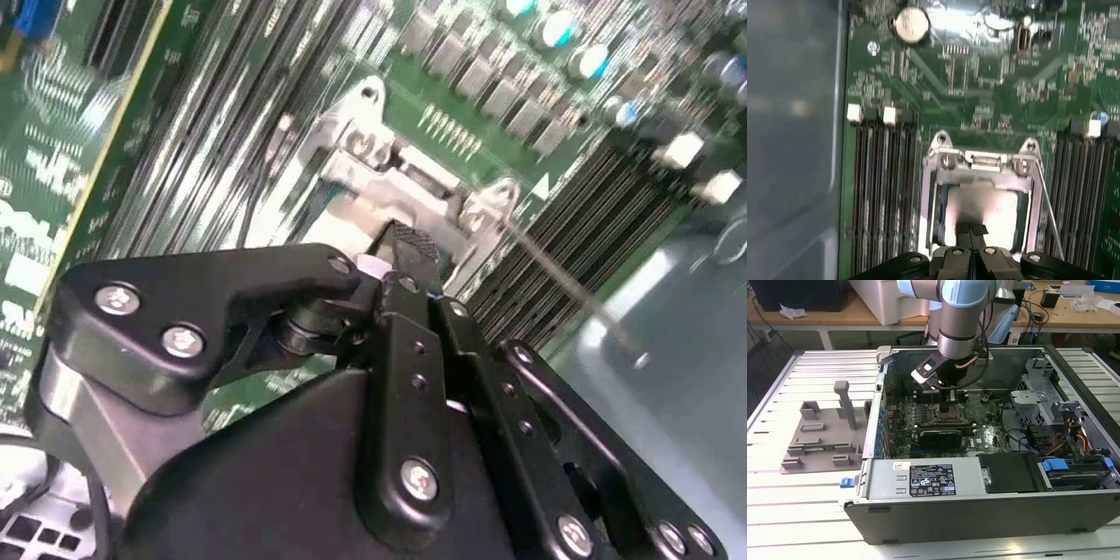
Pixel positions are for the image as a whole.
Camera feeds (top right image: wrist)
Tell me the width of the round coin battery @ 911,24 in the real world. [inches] 0.9 in or so.
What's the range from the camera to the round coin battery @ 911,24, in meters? That's 0.153 m.
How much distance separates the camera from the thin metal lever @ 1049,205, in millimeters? Somewhere near 165 mm.
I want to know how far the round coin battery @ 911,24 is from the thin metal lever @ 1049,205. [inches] Roughly 5.6 in.
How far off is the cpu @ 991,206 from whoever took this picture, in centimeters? I'd estimate 15.9 cm.
